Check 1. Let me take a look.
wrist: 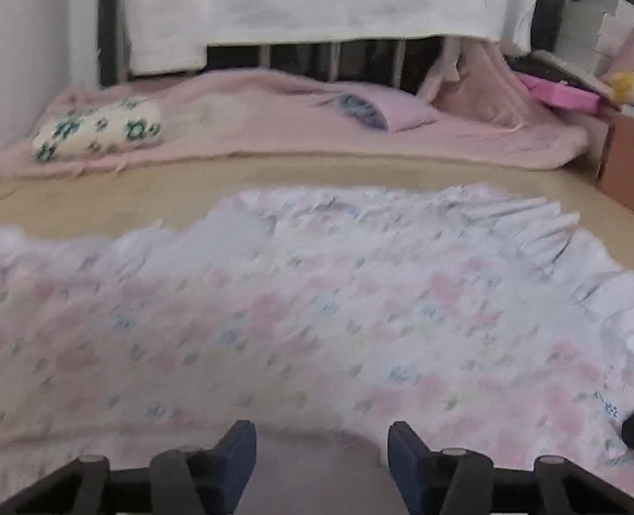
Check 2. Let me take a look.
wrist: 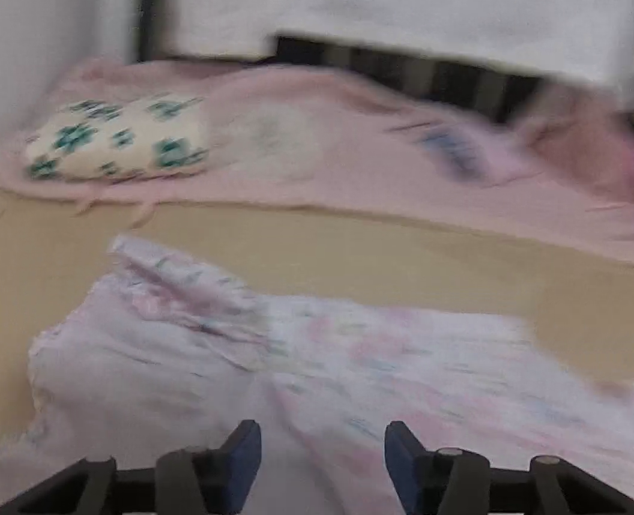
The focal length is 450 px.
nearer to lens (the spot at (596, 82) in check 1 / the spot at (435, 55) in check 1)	The spot at (596, 82) in check 1
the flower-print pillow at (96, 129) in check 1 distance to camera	469mm
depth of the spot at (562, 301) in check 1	265mm
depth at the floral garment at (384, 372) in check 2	251mm
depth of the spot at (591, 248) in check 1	329mm
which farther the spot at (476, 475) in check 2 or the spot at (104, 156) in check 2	The spot at (104, 156) in check 2
